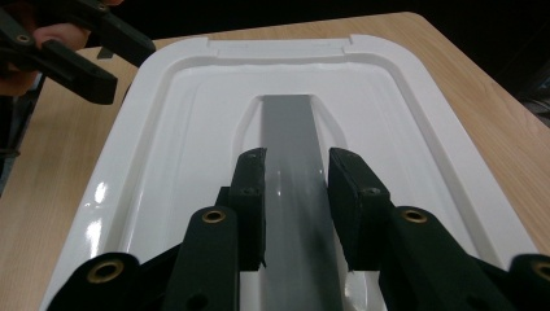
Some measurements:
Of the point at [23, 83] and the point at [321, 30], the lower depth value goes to the point at [23, 83].
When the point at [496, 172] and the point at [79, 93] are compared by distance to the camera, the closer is the point at [79, 93].
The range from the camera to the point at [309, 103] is 12.6 cm.
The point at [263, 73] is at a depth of 16.4 cm.
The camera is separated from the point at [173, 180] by 10.5 cm.
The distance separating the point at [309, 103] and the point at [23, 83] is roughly 22.5 cm.
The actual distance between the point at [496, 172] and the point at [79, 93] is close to 37.5 cm.
